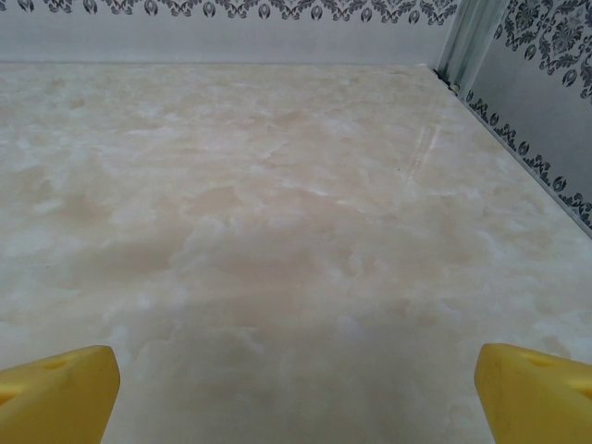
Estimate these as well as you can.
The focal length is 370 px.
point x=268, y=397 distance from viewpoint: 16.0 cm
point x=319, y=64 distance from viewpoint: 41.4 cm
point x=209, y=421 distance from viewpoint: 15.2 cm
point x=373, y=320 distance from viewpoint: 19.1 cm
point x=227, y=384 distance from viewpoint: 16.3 cm
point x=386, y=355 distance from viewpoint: 17.8 cm
